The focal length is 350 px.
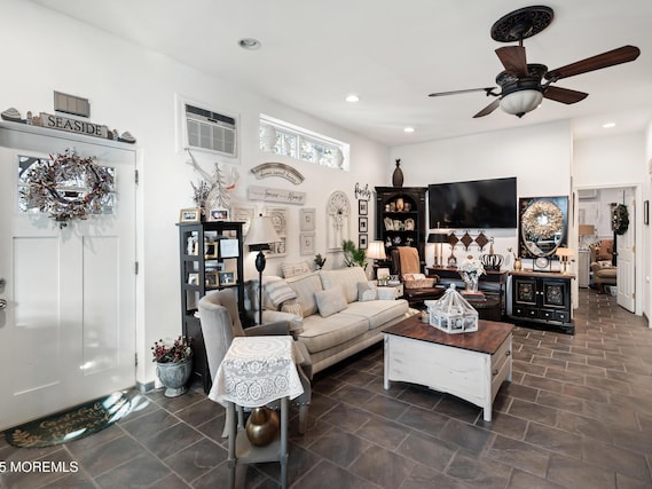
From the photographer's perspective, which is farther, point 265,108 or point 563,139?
point 563,139

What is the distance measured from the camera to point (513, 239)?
5.56 meters

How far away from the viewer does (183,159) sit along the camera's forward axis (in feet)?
11.2

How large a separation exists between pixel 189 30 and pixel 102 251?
1.95m

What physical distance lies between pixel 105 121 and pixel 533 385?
4347mm

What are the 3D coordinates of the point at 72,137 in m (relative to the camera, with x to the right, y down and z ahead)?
(-1.95, -0.82, 2.74)

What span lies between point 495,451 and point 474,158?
189 inches

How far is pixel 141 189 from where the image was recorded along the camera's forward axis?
10.3 feet

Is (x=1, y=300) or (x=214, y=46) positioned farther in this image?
(x=214, y=46)

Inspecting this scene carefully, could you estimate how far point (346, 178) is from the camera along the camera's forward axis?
5.65 meters

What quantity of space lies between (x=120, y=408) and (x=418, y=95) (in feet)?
14.3

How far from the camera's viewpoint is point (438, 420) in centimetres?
263

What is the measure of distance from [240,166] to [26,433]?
9.43 ft

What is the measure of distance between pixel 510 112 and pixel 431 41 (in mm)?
936

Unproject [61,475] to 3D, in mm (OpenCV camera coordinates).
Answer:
(-1552, 1358, 2083)

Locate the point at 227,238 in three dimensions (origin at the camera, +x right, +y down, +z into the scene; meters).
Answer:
(-0.93, -0.05, 3.32)

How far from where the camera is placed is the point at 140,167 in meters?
3.12

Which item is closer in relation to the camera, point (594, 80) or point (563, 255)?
point (594, 80)

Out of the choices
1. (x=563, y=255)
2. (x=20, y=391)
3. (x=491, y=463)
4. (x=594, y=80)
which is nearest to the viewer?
(x=491, y=463)

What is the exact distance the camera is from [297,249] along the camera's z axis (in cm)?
474

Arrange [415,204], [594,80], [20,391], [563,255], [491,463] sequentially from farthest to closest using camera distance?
[415,204] → [563,255] → [594,80] → [20,391] → [491,463]

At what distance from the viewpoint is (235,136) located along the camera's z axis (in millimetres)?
3865

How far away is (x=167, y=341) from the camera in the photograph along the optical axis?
3298 mm
